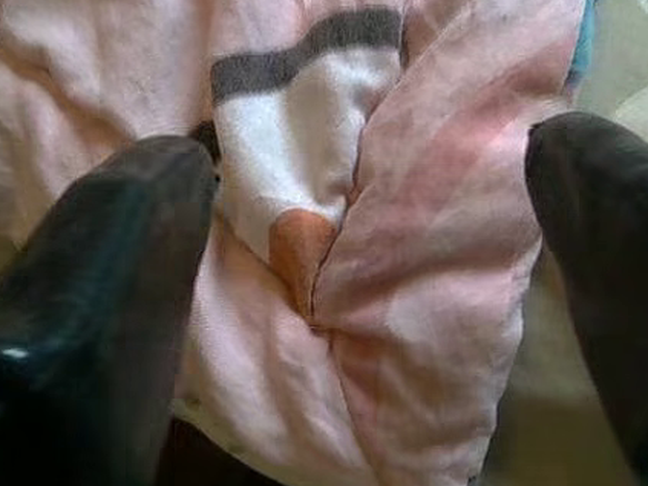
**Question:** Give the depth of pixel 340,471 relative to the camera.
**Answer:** It's about 14.3 centimetres away.

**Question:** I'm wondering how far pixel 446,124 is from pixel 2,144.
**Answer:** roughly 11.5 centimetres

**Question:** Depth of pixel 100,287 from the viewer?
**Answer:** Approximately 6.0 centimetres.

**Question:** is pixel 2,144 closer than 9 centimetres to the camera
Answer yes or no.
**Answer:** no

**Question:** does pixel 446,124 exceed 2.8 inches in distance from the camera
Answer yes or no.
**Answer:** yes

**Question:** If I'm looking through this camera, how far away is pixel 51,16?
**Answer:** Maybe 15.7 centimetres.

